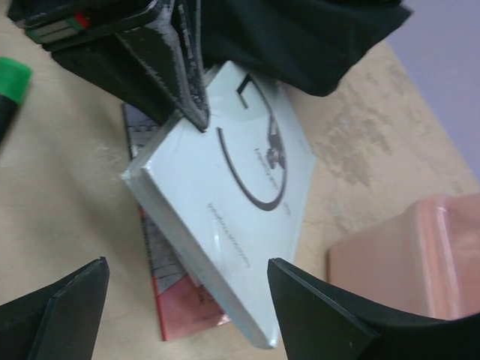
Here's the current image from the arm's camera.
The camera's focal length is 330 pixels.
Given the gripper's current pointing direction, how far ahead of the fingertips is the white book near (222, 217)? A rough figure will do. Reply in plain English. Around 5cm forward.
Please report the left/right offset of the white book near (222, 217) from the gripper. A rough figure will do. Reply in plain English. For the white book near (222, 217): 2cm right.
